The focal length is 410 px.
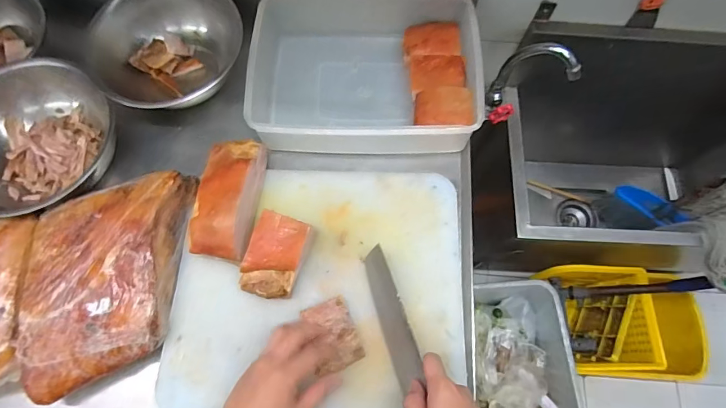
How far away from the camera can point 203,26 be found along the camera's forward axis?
66.4 cm

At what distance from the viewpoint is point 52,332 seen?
49.9 centimetres

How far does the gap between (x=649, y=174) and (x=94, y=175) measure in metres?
1.362

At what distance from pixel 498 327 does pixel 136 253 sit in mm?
822

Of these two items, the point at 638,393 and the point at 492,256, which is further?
the point at 638,393

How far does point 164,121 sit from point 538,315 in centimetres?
90.8

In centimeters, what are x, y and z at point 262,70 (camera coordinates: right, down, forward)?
(-17.3, -22.9, 69.7)

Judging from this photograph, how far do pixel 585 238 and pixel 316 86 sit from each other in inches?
22.25

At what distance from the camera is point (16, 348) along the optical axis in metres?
0.502

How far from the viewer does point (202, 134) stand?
69.0cm

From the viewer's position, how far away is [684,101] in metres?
1.073

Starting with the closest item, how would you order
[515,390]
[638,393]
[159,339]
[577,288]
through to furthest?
1. [159,339]
2. [515,390]
3. [577,288]
4. [638,393]

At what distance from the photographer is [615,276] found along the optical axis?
1035 millimetres

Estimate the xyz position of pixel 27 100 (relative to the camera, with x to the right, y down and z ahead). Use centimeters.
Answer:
(-52.5, -16.3, 64.0)

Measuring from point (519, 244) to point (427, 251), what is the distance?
58.2 cm

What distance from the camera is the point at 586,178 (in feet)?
3.910

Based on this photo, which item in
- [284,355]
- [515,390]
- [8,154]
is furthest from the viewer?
[515,390]

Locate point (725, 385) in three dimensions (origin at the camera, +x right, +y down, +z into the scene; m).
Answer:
(1.152, 0.577, 1.289)

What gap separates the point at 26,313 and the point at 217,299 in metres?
0.223

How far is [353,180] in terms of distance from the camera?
2.017 feet

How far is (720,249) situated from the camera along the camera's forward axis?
2.452ft

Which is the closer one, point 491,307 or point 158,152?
point 158,152

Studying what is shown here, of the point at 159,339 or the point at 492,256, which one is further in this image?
the point at 492,256
